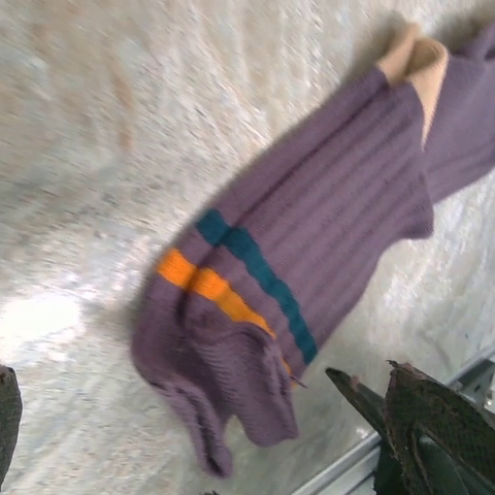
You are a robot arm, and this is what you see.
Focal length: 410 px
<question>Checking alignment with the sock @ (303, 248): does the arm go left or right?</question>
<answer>From what I can see, right.</answer>
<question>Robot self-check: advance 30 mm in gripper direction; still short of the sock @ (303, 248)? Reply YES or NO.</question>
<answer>YES</answer>
